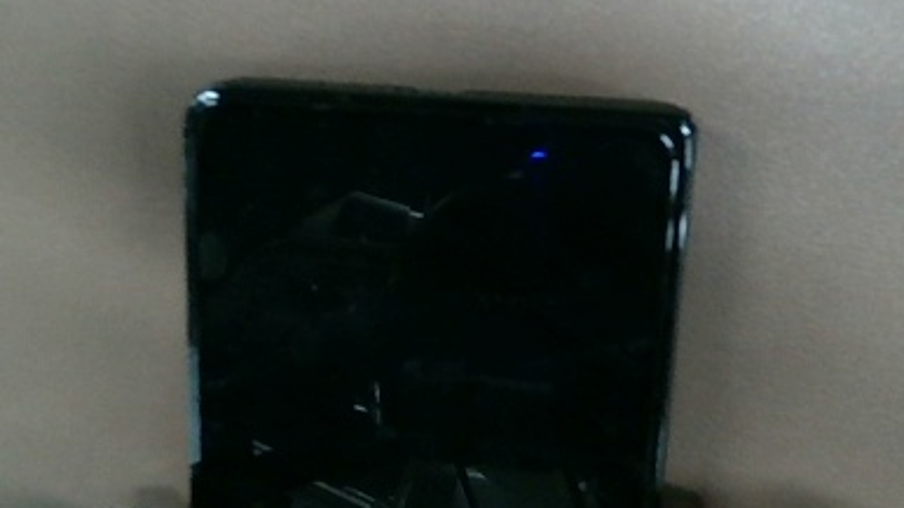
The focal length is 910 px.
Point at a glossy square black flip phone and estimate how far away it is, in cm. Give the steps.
Location: (434, 275)
Endpoints: (195, 410), (663, 410)
Span in pixels = 663 - 195 = 468 px
True span ≈ 6.9 cm
Distance = focal length * true span / span in pixels = 910 * 6.9 / 468 = 13.4 cm
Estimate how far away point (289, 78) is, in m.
0.133
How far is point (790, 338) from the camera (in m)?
0.136
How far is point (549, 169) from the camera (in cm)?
12.3
